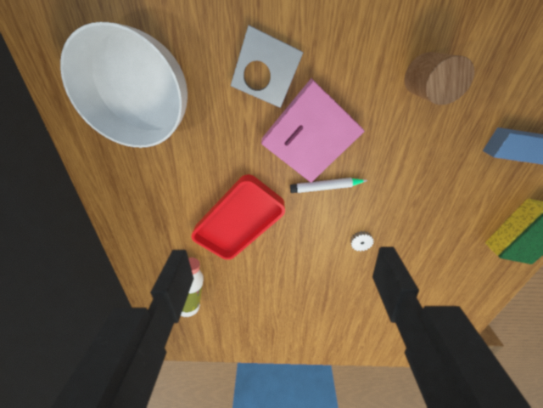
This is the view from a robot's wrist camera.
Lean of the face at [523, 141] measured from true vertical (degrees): 90
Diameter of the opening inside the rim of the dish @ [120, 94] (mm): 123
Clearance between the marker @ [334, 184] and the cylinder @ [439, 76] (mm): 125
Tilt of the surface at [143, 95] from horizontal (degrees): 0
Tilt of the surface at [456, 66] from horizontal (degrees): 0
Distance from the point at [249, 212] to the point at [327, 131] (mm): 180
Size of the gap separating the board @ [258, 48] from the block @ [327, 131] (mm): 8
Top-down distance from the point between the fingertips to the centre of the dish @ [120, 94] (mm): 182
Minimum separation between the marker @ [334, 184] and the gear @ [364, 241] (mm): 102
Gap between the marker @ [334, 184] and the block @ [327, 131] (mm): 8
